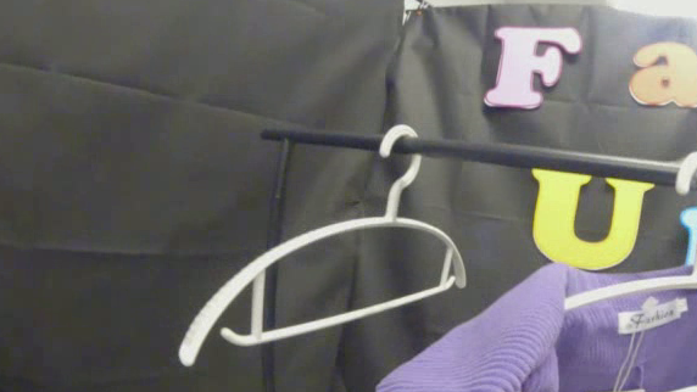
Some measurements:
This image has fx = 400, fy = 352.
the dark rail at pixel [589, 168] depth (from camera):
0.251 metres
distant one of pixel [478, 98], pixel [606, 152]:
pixel [478, 98]
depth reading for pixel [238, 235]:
0.979 metres
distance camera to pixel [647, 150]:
0.829 metres
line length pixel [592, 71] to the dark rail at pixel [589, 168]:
0.988 metres
